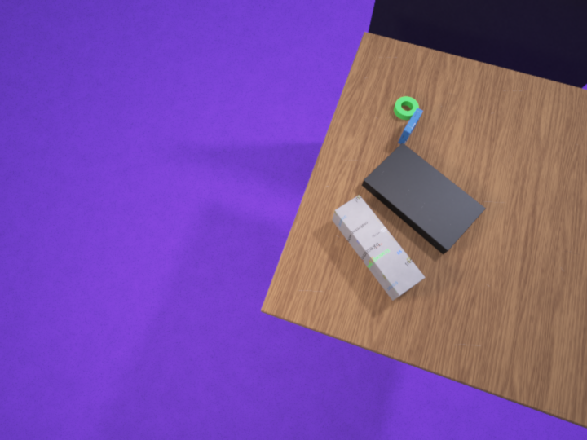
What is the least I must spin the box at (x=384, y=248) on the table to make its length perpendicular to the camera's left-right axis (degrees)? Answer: 34
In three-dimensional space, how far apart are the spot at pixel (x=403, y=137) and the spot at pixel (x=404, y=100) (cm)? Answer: 12
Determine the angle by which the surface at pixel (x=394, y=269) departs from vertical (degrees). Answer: 90
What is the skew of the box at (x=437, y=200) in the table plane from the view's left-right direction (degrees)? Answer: 45
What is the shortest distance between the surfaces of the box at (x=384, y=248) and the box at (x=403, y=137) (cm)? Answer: 21
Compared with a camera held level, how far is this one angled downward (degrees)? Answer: 69
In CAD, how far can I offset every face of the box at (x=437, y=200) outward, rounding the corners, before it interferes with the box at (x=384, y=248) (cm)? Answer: 5
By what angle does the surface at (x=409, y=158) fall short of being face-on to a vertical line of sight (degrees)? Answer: 0
